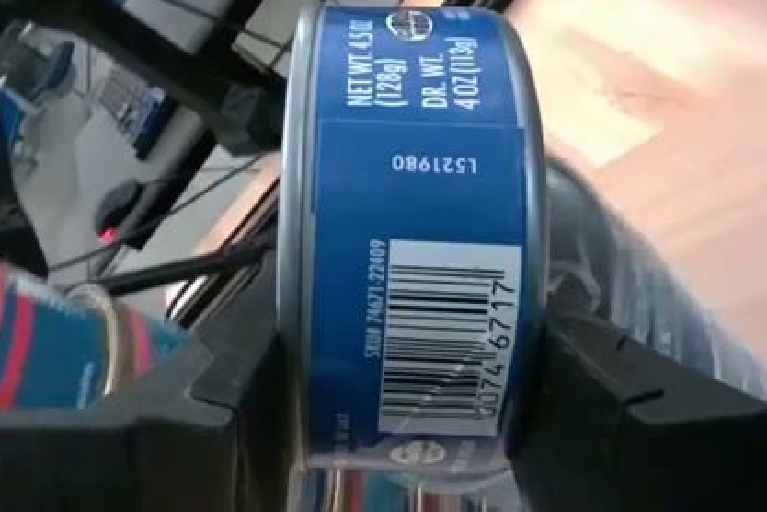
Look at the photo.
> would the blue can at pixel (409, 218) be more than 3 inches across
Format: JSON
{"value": false}
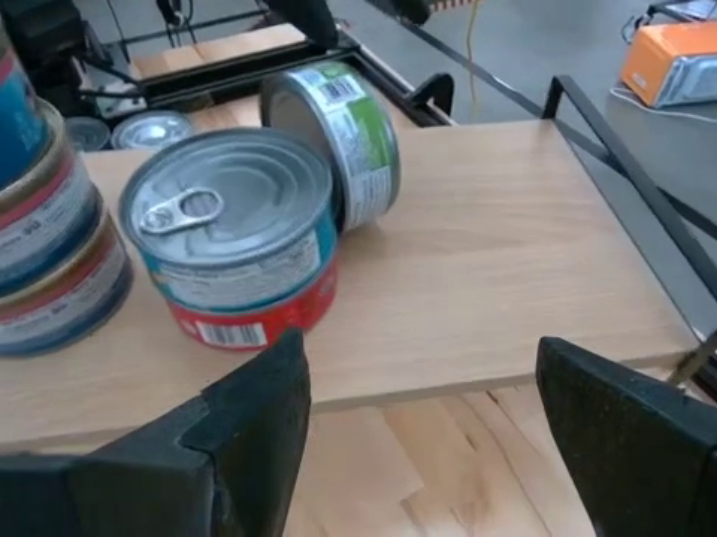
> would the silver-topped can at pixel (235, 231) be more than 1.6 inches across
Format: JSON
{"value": true}
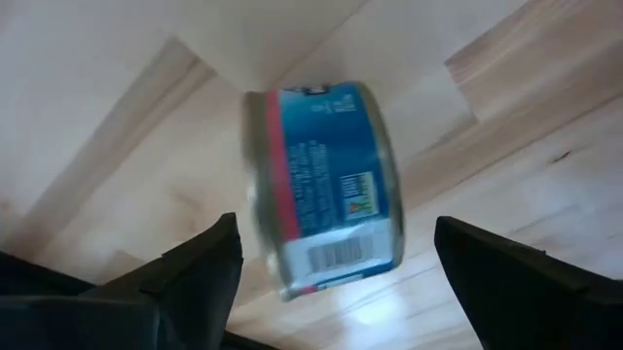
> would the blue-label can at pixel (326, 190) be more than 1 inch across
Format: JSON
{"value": true}
